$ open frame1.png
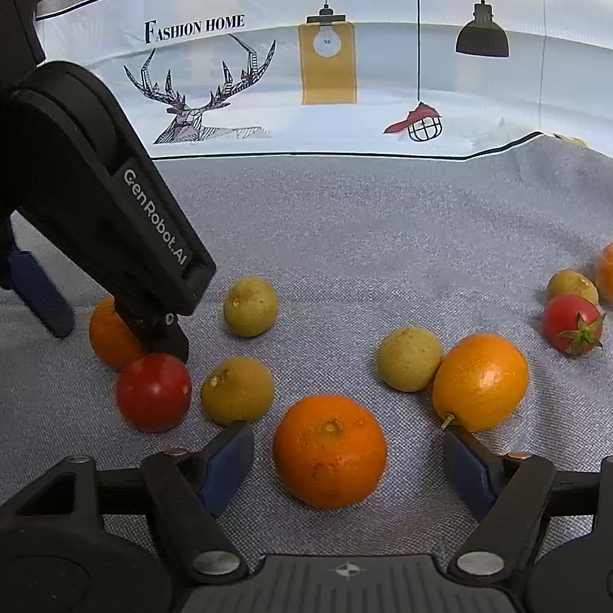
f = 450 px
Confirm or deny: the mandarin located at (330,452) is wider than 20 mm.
Yes.
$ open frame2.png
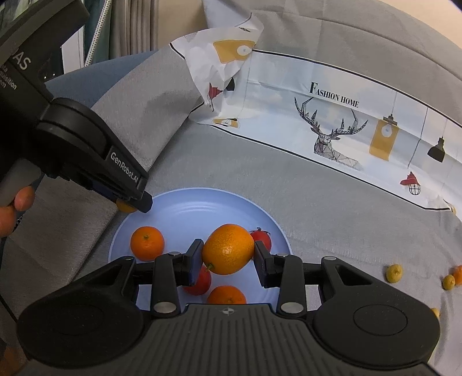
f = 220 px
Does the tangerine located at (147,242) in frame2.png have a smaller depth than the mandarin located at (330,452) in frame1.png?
No.
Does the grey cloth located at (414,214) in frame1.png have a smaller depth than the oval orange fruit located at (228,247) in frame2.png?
No.
